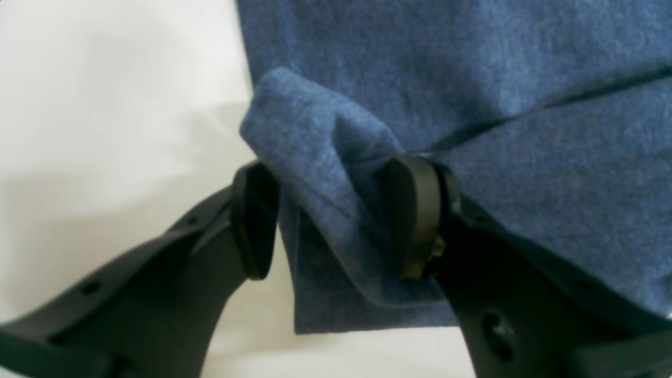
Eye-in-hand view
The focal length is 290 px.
Query: What depth would a depth sensor at the camera report for pixel (152, 91)? Tell me briefly.
Result: It's about 13.2 cm away.
Query: Tell me the distance between the camera and pixel (306, 60). Tell me briefly.
Result: Looks like 12.8 cm.
Query: For pixel (458, 75) and pixel (29, 205), whose distance to the camera is larger? Tell me briefly.
Result: Pixel (29, 205), I'd say.
Query: depth from camera for pixel (41, 88)
Tell me briefly.
Result: Maybe 14.5 cm.
Query: Estimate the camera's range to pixel (262, 355). Tell me briefly.
Result: It's 14.9 cm away.
